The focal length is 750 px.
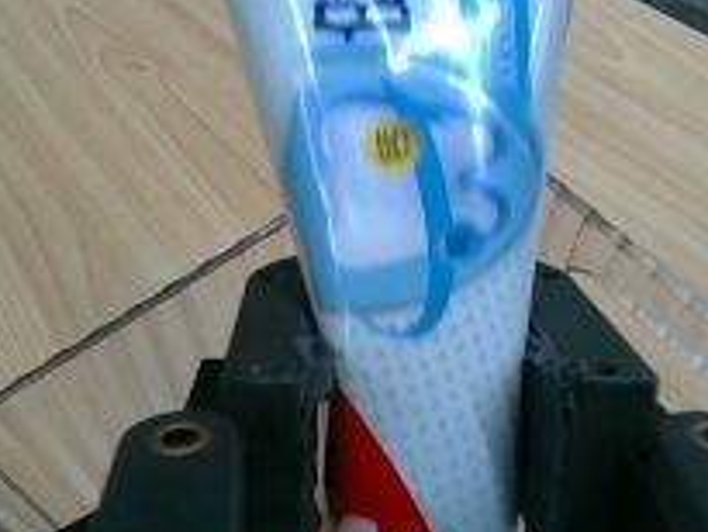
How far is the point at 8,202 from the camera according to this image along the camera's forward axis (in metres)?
0.270

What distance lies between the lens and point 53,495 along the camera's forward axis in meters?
0.201

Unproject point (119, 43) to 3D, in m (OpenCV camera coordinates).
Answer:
(-0.104, -0.099, 0.331)

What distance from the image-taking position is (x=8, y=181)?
0.277 metres

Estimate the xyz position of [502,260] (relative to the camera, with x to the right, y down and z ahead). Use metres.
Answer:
(0.015, -0.001, 0.076)

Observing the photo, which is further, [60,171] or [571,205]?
[60,171]

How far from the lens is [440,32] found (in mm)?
72

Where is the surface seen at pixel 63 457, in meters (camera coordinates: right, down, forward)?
(-0.081, 0.054, 0.208)

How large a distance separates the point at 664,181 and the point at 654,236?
28 mm

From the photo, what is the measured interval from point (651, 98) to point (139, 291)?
211 millimetres

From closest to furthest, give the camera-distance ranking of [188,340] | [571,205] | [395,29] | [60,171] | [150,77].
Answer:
[395,29] < [188,340] < [571,205] < [60,171] < [150,77]

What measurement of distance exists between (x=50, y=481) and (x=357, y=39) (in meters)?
0.175

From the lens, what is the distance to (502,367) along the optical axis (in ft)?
0.258

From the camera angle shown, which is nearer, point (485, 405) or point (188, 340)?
point (485, 405)

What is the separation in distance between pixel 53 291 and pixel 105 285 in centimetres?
1.7

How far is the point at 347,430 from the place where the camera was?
0.264 ft

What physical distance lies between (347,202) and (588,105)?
24.8cm

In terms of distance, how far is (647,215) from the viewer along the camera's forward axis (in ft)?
0.861

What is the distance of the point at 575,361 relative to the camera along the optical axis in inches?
2.98

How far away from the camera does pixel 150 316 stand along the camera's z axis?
0.778 ft

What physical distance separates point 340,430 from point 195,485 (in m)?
0.022

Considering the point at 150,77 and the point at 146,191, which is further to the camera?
the point at 150,77

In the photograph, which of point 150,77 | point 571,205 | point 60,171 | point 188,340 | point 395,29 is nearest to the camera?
point 395,29
